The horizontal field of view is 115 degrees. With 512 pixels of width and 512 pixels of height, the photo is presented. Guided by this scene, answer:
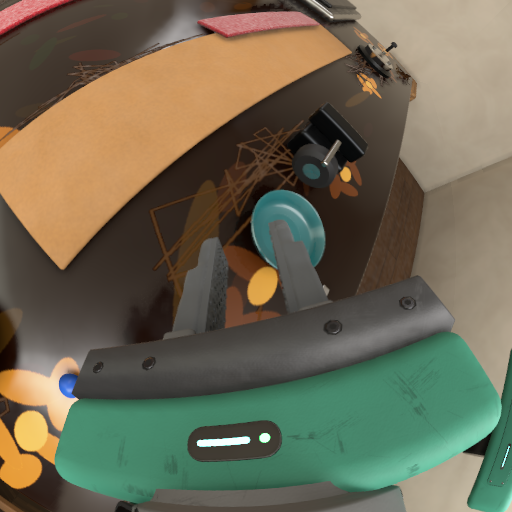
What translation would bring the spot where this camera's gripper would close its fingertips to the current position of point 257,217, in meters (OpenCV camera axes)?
(0.007, -0.041, 0.163)

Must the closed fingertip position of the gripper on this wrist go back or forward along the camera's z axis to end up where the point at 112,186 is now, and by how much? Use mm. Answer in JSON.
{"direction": "forward", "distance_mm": 92}

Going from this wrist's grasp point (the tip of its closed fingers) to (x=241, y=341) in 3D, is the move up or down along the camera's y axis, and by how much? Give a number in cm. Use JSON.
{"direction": "down", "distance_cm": 2.9}

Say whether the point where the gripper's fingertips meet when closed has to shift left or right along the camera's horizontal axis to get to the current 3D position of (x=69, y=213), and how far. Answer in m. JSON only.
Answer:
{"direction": "left", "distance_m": 0.192}

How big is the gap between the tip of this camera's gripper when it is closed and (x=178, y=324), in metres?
0.073

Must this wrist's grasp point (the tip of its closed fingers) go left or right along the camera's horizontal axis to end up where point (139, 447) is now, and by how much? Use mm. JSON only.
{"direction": "left", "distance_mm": 20}

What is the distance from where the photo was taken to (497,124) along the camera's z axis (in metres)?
1.221

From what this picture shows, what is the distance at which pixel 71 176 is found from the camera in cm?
22.3

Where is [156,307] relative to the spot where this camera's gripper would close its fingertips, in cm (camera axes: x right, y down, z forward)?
(-10.0, 6.2, 9.8)

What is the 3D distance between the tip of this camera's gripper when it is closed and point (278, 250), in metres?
0.038

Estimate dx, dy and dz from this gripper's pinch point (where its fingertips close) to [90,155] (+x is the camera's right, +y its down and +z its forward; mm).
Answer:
(-187, -109, 84)

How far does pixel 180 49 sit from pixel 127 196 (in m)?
0.298

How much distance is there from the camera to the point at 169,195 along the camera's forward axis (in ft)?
0.922

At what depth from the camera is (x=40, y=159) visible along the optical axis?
0.674 feet

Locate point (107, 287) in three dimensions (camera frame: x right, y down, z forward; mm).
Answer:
(-153, 33, 231)

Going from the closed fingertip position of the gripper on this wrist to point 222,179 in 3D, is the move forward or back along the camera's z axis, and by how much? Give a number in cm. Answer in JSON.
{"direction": "forward", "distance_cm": 16.5}

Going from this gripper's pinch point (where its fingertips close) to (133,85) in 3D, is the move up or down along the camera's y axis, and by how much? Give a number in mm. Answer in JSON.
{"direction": "up", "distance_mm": 234}

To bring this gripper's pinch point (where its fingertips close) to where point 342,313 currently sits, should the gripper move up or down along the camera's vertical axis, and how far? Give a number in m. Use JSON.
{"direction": "down", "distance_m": 0.022}

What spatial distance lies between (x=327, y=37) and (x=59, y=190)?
86.5 centimetres

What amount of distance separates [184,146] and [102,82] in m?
0.169
